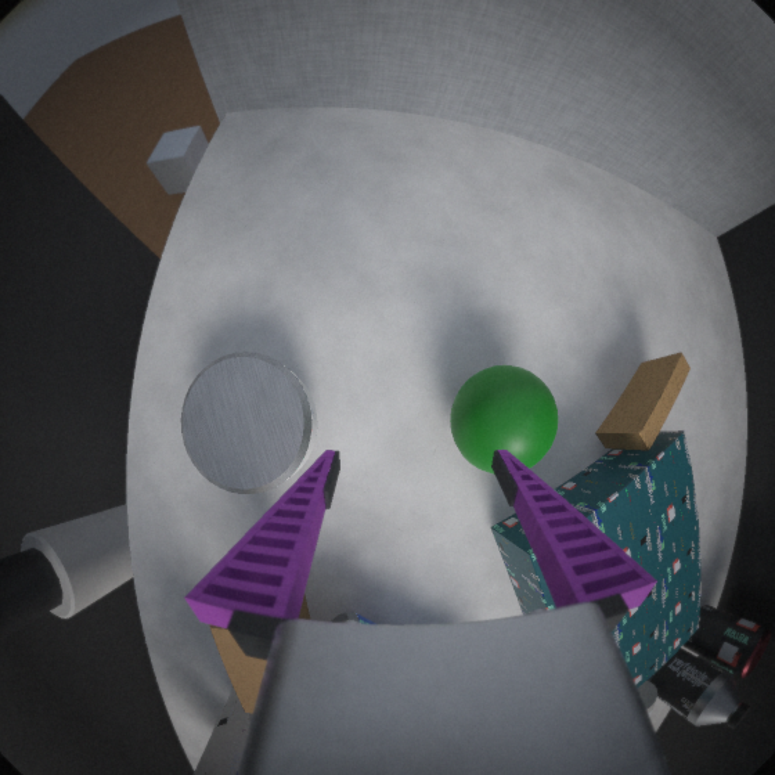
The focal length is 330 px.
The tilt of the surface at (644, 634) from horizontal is 0°.
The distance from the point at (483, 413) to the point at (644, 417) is 13.7 centimeters.
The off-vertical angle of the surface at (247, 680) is 90°.
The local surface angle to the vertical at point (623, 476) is 1°.
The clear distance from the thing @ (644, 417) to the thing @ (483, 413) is 6.9 centimeters.
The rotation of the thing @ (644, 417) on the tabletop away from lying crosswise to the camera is 42°.
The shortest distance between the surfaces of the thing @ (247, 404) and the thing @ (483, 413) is 8.1 centimeters.
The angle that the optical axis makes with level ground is 81°.
